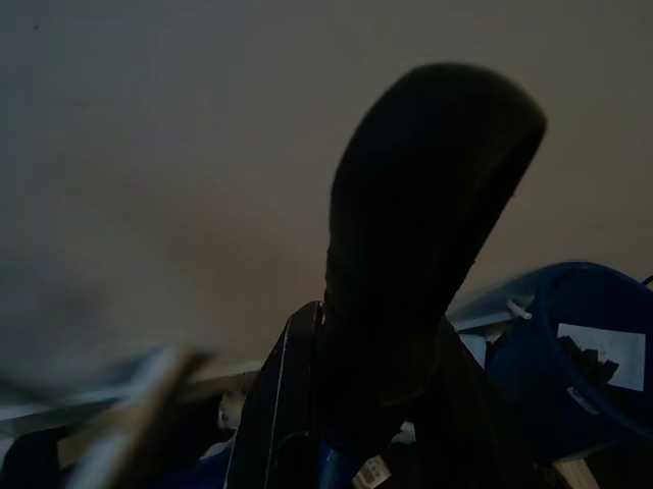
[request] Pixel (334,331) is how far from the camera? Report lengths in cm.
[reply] ~7.0cm
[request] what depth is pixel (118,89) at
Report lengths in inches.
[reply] ~9.4in
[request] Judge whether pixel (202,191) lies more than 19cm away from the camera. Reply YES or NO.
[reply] YES
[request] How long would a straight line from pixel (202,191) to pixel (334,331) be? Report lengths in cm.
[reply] ~26.9cm
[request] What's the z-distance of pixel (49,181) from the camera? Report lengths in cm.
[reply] ~27.3cm
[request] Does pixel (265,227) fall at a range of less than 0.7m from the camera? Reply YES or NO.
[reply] YES
